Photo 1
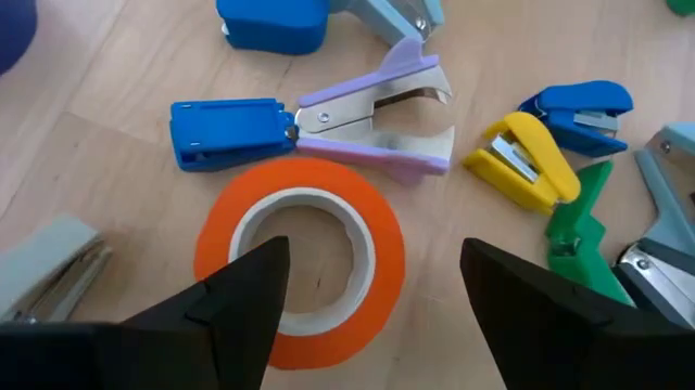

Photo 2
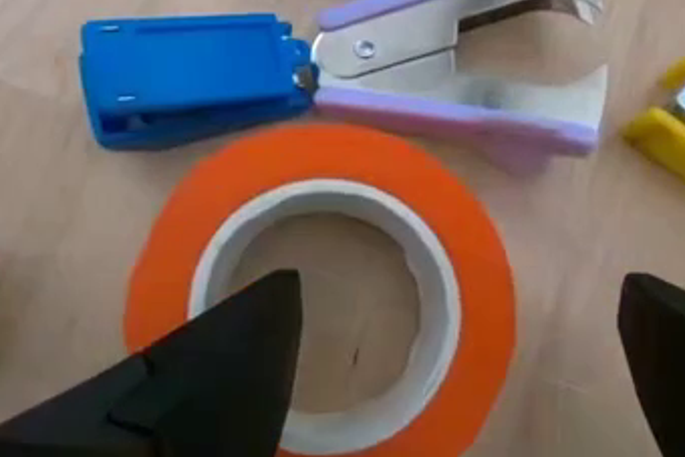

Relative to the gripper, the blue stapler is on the left.
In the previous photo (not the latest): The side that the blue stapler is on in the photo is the left.
